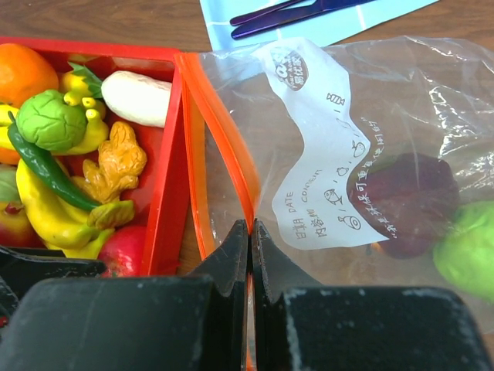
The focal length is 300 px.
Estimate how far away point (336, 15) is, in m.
0.31
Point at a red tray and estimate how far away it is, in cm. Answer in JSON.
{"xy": [160, 197], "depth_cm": 30.0}
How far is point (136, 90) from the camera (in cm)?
33.7
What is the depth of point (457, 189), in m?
0.27
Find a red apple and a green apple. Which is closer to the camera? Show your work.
Red apple: pixel (18, 233), depth: about 41.2 cm
Green apple: pixel (464, 255), depth: about 24.4 cm
Depths: 24.4 < 41.2
Closer: green apple
